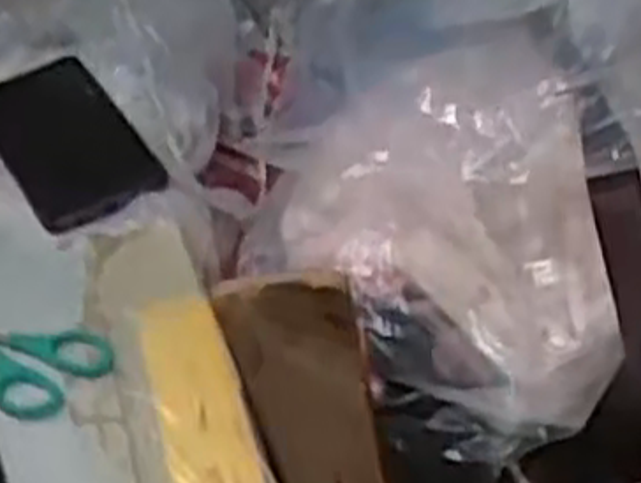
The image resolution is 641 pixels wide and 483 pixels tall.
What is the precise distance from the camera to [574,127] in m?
0.743

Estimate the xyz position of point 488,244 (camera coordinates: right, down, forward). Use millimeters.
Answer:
(103, 2, 775)

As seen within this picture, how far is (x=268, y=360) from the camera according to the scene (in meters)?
0.729

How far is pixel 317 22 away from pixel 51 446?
43.6 centimetres

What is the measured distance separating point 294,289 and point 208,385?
9.3cm

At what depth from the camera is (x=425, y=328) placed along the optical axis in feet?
2.494

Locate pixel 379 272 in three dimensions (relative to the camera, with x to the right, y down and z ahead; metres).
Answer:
(0.036, 0.019, 0.769)

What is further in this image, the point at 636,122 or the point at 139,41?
the point at 139,41

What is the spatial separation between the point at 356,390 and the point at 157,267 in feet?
0.448

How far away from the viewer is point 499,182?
2.471ft

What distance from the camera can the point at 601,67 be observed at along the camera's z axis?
2.451 feet

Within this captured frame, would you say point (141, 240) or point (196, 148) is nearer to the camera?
point (141, 240)

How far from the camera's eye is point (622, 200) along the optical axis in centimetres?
71.7

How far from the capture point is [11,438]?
612 millimetres

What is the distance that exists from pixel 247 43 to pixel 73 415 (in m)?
0.390

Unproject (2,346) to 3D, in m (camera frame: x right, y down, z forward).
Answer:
(-0.158, 0.052, 0.651)

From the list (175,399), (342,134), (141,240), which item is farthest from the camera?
(342,134)

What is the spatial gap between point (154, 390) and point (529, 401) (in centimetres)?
23.8

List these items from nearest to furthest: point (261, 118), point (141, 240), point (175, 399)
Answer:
point (175, 399) < point (141, 240) < point (261, 118)

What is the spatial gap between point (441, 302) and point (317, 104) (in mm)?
204

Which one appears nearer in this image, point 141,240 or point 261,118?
point 141,240

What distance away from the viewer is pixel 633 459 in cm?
73.3

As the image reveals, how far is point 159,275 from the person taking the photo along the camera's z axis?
0.713 metres
